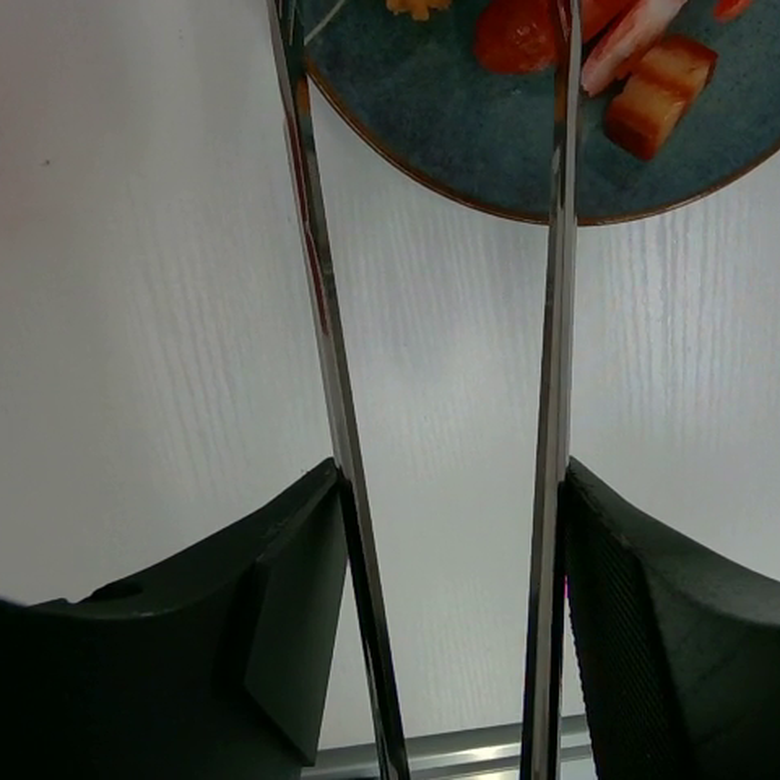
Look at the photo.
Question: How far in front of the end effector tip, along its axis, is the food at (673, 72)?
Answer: 0.126 m.

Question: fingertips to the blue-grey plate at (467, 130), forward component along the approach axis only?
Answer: 0.124 m.

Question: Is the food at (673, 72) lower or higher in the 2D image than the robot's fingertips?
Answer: Higher.

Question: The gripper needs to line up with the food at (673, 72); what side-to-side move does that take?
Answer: Right 0.071 m.

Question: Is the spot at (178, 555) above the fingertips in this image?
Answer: No.

